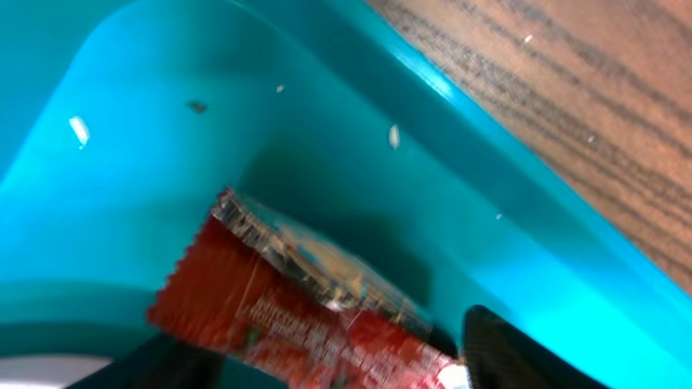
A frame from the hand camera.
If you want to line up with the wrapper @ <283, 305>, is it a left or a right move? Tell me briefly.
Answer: Should be left.
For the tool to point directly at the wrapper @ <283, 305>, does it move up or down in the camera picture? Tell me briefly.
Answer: In the picture, up.
